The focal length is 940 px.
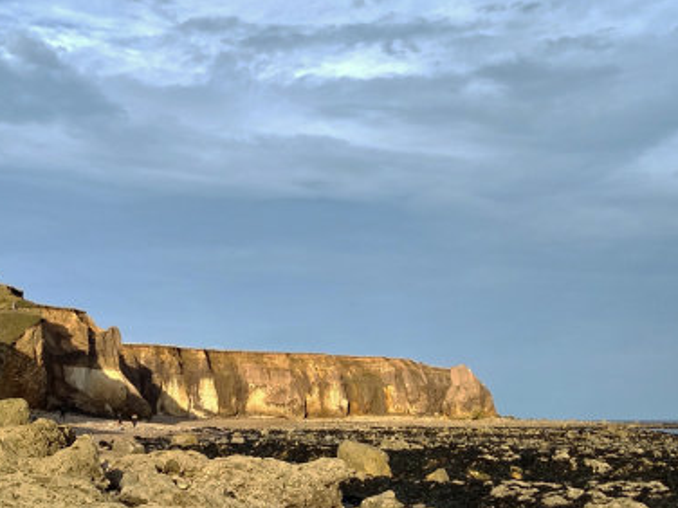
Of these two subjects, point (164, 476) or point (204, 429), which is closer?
point (164, 476)

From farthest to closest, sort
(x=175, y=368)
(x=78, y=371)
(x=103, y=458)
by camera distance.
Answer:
(x=175, y=368) → (x=78, y=371) → (x=103, y=458)

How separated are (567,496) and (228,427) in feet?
110

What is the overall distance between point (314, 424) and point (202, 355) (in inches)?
573

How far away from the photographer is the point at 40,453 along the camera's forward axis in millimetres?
11451

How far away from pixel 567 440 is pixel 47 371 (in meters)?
27.0

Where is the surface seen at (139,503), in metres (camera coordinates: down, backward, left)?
(2.73, -10.29, 2.18)

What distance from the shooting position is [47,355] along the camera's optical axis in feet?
168

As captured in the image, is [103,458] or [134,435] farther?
[134,435]

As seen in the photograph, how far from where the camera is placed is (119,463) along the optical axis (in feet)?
44.5

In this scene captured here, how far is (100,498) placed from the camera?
379 inches

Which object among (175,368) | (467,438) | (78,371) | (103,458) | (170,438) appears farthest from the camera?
(175,368)

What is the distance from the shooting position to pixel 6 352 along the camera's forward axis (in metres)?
46.5

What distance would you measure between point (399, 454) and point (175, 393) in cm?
4311

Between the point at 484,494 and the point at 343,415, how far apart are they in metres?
61.8

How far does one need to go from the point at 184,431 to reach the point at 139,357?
2672 cm

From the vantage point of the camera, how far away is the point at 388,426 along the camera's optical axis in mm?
57448

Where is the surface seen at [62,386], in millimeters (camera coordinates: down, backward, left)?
(7345, -51803, 15365)

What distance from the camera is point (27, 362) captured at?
155ft

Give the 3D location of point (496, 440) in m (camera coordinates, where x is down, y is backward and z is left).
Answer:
(7.59, -39.04, -6.38)

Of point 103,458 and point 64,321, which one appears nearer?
point 103,458

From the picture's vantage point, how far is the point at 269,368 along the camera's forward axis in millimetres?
74292

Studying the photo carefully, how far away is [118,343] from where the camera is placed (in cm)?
5729
